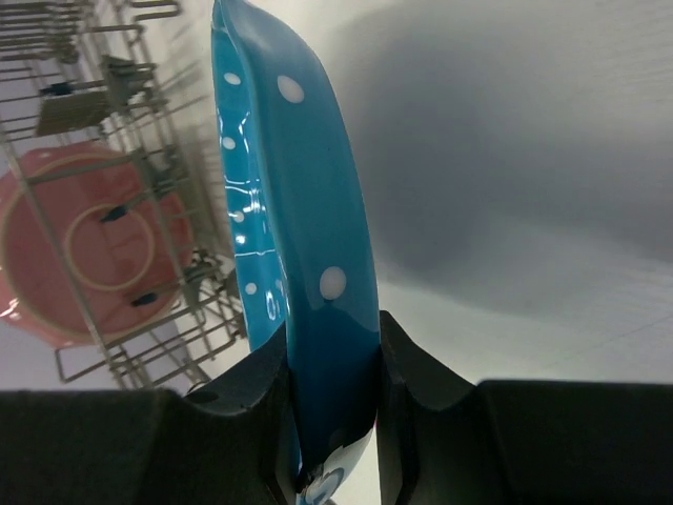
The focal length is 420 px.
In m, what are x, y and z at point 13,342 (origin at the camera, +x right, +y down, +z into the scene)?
(-0.629, 0.167, 0.783)

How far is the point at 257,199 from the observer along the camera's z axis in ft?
0.78

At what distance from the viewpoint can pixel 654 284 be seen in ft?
0.48

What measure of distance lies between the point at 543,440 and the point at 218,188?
0.44 metres

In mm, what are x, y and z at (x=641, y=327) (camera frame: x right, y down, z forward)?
(113, 27, 155)

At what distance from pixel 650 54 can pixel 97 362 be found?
3.322ft

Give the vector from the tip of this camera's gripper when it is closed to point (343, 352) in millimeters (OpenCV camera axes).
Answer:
(2, 0, -49)

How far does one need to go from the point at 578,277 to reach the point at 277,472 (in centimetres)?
14.3

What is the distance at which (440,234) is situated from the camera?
0.22 meters

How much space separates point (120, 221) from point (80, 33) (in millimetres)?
331

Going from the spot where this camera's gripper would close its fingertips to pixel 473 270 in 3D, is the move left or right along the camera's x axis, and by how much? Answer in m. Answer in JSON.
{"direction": "right", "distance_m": 0.069}

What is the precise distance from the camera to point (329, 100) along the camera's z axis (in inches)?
3.94

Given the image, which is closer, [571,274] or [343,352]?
[343,352]

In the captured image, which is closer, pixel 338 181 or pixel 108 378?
pixel 338 181

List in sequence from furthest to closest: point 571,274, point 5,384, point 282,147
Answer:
point 5,384 > point 571,274 > point 282,147

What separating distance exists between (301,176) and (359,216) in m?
0.02

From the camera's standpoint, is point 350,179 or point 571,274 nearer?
point 350,179

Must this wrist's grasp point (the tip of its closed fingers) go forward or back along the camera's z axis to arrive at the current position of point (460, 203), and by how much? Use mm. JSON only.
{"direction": "forward", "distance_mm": 52}

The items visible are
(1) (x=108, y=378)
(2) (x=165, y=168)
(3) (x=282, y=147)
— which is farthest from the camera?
(1) (x=108, y=378)

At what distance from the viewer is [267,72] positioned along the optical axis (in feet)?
0.31

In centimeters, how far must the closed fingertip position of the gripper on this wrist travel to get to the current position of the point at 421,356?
5.5

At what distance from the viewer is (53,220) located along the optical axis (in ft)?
1.12

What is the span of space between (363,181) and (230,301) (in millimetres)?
246

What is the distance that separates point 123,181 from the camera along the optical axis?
0.38 meters

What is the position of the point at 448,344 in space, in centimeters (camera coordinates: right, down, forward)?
(6.3, 5.2, 24.2)

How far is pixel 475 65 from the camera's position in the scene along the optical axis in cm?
16.9

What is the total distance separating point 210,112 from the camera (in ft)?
1.26
